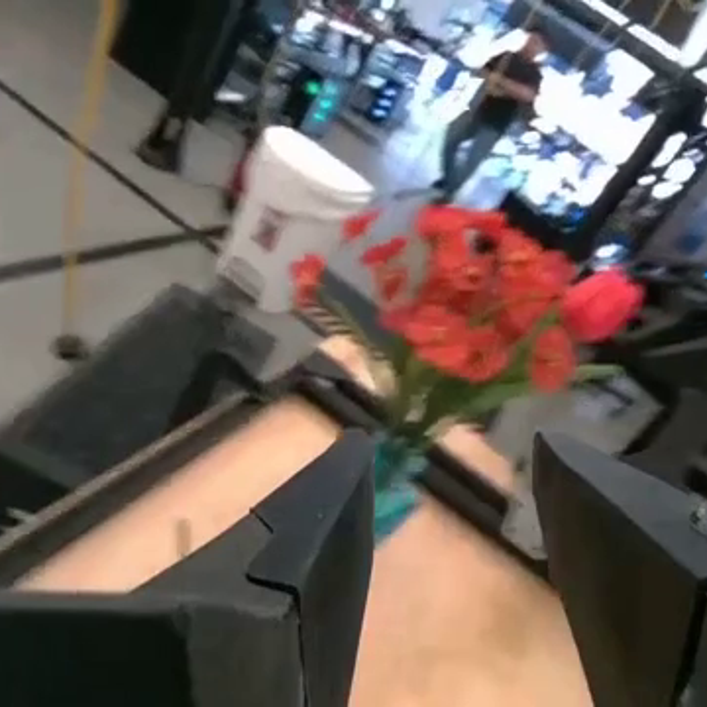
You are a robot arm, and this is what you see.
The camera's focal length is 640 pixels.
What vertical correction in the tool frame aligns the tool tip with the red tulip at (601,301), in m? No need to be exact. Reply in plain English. The TCP, moving up or down in the gripper's own frame to center on the red tulip at (601,301), needs to go 0.04 m down.
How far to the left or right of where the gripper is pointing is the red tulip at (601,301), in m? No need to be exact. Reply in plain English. The arm's lateral step to align the jaws with the red tulip at (601,301) is 0.11 m right.
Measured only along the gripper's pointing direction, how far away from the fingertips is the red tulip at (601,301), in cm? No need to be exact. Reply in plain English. The axial distance from the jaws to the red tulip at (601,301) is 28 cm.
